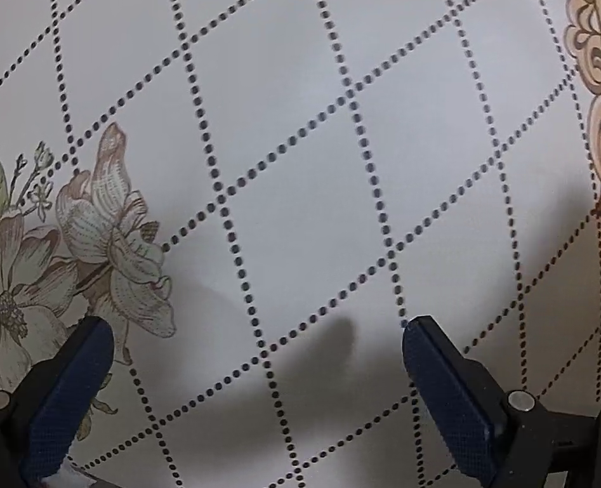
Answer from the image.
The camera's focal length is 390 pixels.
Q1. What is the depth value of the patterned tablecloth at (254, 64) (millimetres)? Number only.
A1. 183

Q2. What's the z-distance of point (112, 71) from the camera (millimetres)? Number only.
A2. 179

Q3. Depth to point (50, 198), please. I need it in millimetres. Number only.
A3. 185

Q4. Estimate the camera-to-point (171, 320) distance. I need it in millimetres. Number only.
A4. 198

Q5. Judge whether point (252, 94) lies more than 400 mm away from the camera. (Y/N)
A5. N

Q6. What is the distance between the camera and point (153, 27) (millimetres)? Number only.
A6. 177

